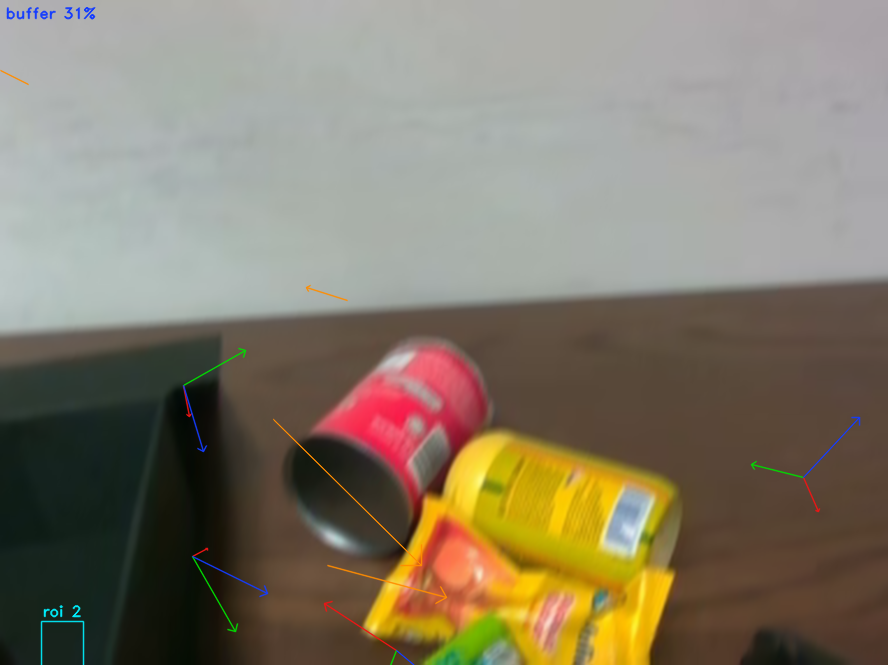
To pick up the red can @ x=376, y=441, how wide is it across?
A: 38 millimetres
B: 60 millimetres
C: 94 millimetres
B
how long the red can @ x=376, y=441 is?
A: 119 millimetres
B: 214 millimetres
A
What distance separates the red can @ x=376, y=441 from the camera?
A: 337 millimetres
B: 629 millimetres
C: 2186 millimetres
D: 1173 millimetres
A
